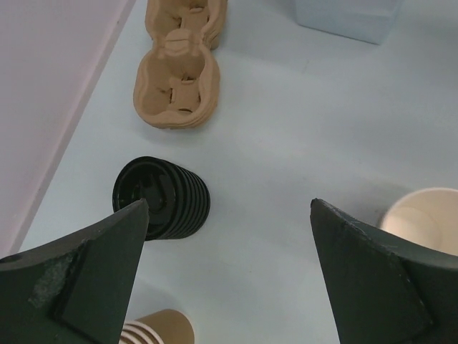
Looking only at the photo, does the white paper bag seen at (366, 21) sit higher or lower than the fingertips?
Higher.
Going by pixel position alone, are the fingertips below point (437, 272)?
No.
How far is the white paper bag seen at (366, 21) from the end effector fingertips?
Approx. 11.4 in.
